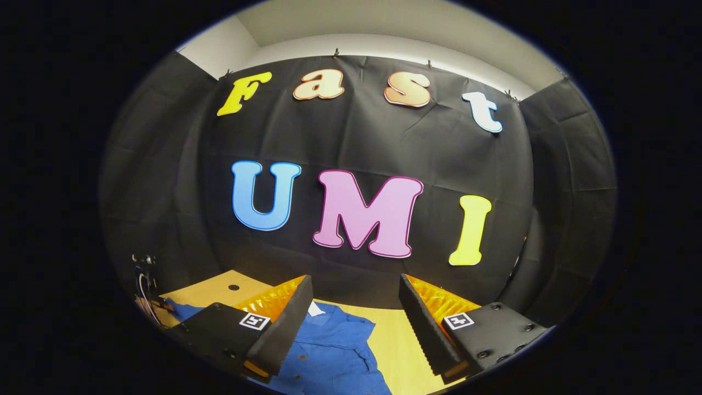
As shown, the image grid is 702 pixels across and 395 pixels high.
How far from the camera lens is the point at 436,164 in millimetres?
580

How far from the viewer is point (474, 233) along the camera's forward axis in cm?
56.9

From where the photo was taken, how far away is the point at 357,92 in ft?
1.931

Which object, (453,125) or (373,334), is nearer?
(373,334)

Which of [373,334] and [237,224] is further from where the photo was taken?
[237,224]

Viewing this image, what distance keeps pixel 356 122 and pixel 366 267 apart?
61.7 cm

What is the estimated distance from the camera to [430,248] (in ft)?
1.930

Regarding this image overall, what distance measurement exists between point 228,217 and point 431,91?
111.4 cm

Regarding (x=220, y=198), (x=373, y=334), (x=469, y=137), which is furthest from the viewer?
(x=220, y=198)

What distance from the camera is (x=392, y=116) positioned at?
1.929 feet

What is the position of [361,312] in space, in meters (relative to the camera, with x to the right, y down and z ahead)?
(0.040, 0.547, 0.628)

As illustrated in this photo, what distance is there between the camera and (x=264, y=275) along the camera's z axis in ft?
2.213

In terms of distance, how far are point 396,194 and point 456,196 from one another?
0.237 m

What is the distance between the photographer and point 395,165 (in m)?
0.594

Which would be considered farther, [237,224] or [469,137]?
[237,224]

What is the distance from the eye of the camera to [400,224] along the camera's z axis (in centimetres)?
59.6

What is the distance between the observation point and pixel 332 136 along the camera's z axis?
610 mm

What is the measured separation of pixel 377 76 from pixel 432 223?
0.738 metres

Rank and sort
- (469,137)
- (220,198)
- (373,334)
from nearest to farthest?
1. (373,334)
2. (469,137)
3. (220,198)

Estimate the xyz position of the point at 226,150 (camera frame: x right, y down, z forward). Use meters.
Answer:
(-0.592, -0.273, 0.643)

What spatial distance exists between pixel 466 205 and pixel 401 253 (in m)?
0.324

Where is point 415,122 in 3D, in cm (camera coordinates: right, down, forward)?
(24.3, -34.5, 58.1)

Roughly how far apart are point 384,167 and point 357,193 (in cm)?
13.8
